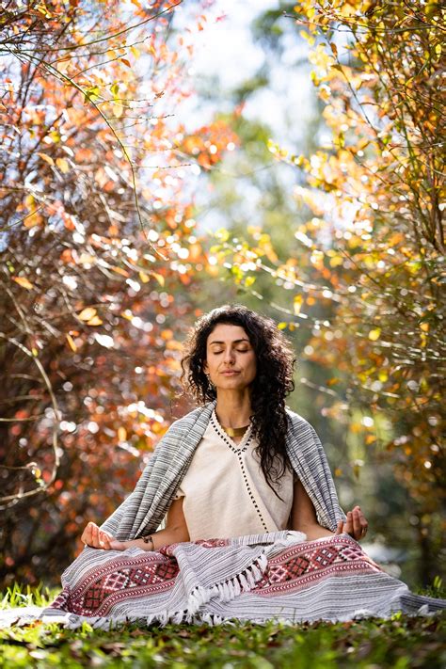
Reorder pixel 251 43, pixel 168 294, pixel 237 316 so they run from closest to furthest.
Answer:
1. pixel 237 316
2. pixel 168 294
3. pixel 251 43

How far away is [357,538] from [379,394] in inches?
59.9

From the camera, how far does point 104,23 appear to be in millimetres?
5543

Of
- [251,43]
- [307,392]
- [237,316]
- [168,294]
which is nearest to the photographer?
[237,316]

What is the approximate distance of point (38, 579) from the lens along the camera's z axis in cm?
722

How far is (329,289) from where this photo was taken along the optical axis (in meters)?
5.03

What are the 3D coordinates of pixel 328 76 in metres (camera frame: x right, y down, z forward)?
(0.56, -1.36, 4.75)

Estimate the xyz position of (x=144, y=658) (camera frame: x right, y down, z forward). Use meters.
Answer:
(-0.22, 0.92, 2.55)

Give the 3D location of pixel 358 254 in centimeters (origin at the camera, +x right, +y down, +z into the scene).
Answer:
(75, -44, 493)

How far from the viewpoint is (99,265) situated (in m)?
5.44

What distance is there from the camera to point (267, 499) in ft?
14.4

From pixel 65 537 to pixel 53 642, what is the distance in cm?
431

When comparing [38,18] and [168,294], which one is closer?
[38,18]

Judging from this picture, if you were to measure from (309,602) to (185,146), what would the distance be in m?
3.78

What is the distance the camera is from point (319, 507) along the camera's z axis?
434cm

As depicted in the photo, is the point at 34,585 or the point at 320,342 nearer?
the point at 34,585

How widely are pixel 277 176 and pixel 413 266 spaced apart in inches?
662

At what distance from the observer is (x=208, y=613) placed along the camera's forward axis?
3.59 metres

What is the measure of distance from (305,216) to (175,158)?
40.6 feet

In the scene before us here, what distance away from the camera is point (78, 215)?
5938 millimetres

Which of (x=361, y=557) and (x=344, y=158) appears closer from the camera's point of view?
(x=361, y=557)

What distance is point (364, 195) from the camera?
5.13 metres

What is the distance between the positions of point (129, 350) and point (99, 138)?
1.97 metres
